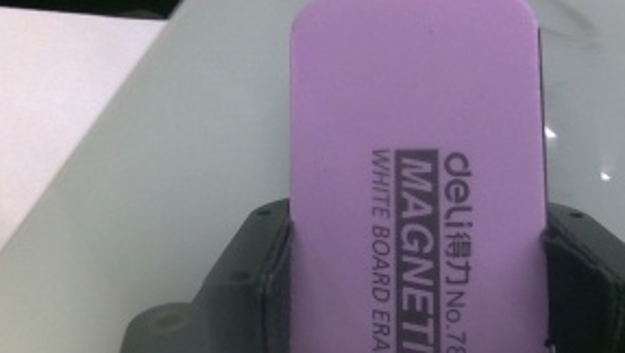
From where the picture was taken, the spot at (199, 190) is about 15.5cm away.
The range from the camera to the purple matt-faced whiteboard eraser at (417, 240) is 8.3cm.
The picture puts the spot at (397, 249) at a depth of 8.4cm.
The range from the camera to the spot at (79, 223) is 17.8cm.
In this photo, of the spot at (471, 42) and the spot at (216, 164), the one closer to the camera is the spot at (471, 42).
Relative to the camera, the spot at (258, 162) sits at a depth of 14.7cm.
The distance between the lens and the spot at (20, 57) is 39.8cm.
